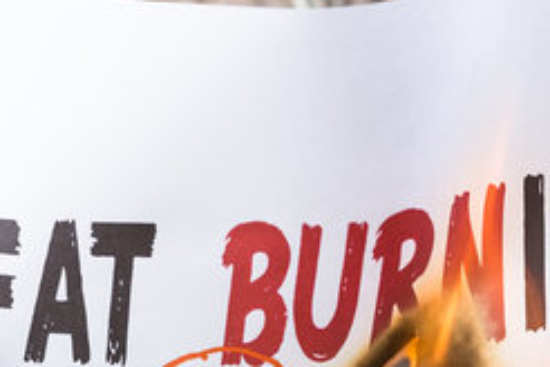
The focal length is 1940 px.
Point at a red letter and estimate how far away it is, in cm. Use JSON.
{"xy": [470, 258], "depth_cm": 62.3}
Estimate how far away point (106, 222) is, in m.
0.624
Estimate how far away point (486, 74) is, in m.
0.620
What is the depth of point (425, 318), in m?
0.628
